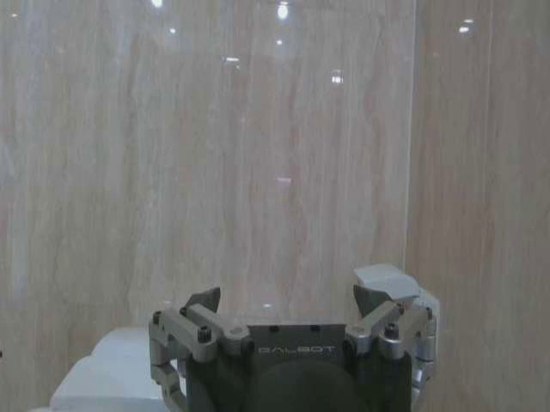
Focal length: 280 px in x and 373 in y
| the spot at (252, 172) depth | 695 mm |
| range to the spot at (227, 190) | 700 mm |
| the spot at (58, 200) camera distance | 697 mm |
